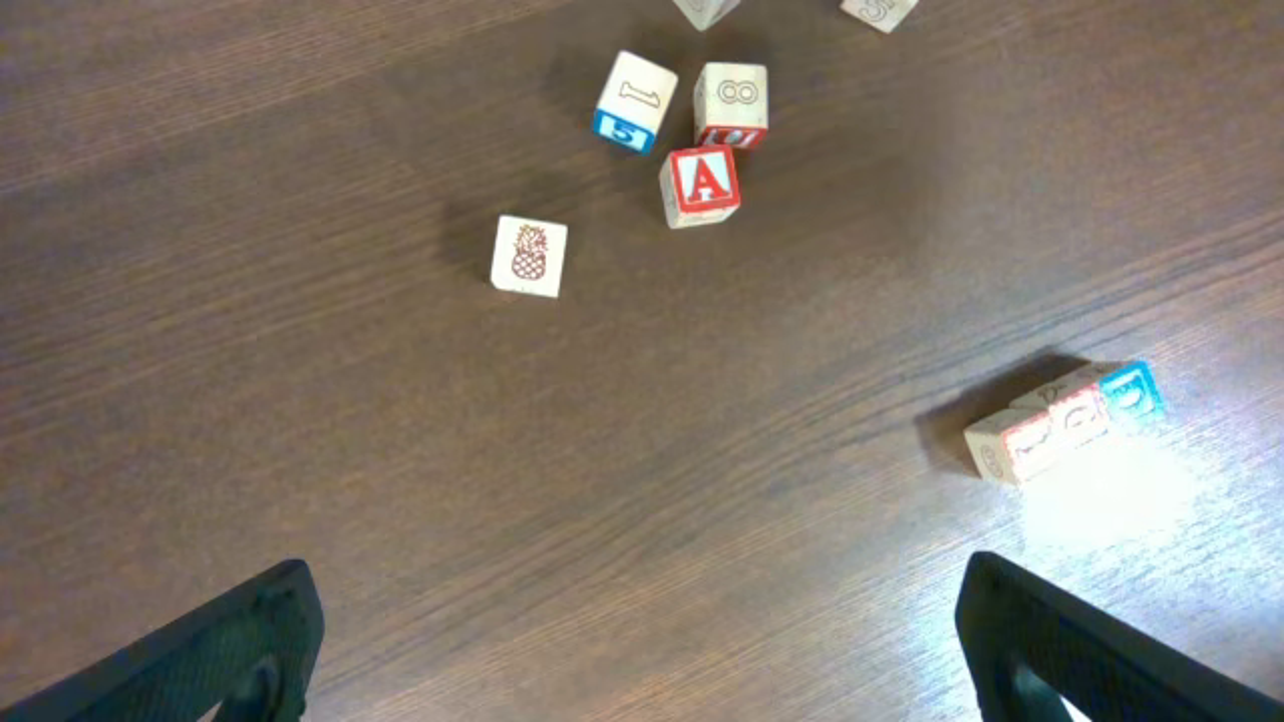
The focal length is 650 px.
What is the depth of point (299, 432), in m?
0.304
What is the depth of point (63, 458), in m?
0.290
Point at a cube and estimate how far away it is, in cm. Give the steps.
Position in the image: (638, 89)
Edge pixels: (618, 142), (650, 62)
Size in pixels = √((650 − 618)² + (142 − 62)²) = 86 px
Physical size ≈ 3.9 cm
Depth = focal length × physical size / size in pixels = 650 × 3.9 / 86 = 29.5 cm
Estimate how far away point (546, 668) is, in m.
0.314
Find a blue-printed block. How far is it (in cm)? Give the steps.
Position in the image: (626, 133)
Edge pixels: (595, 120), (654, 145)
Size in pixels = √((654 − 595)² + (145 − 120)²) = 64 px
Physical size ≈ 3.1 cm
Depth = focal length × physical size / size in pixels = 650 × 3.1 / 64 = 31.5 cm
